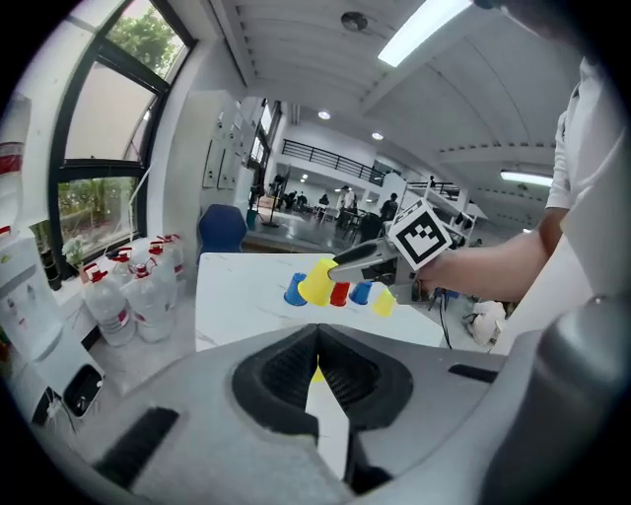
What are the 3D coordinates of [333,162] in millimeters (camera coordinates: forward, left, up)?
(4610, -623, 3024)

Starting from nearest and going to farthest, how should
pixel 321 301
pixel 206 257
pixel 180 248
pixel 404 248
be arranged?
pixel 404 248 < pixel 321 301 < pixel 206 257 < pixel 180 248

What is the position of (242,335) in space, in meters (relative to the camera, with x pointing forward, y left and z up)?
(0.266, 0.152, -0.176)

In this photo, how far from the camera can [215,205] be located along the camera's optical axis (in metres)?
1.22

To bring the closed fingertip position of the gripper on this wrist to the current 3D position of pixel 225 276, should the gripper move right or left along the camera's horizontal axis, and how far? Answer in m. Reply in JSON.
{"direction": "left", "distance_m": 0.295}

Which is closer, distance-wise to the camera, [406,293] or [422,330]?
[406,293]

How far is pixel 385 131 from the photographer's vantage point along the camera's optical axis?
2194 millimetres

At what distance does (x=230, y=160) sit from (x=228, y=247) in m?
1.01

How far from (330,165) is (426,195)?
11.519 ft

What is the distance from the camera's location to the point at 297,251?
2550mm

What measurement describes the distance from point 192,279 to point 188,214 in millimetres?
668

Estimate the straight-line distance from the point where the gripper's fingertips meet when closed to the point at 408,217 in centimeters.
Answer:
16.0

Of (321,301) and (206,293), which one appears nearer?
(321,301)

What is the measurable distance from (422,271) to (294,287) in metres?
0.31

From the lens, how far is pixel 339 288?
0.45m

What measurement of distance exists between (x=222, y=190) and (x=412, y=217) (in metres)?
1.86

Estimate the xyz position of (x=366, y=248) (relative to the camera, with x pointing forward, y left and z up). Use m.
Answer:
(0.287, -0.101, 0.006)

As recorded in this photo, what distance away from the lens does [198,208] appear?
1112 mm

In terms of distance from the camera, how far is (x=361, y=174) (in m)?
4.68

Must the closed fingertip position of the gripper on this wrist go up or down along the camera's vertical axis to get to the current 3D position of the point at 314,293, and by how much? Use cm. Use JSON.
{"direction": "down", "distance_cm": 2.6}

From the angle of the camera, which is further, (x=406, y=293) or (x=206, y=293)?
(x=206, y=293)

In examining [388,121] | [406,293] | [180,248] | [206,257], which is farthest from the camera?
[388,121]

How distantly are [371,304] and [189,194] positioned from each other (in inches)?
61.96

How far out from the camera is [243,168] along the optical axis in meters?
1.84

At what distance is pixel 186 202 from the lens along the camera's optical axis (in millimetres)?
1054

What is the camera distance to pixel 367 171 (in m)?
4.65

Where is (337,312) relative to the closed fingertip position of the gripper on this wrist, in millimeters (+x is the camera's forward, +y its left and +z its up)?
(316, -59, -131)
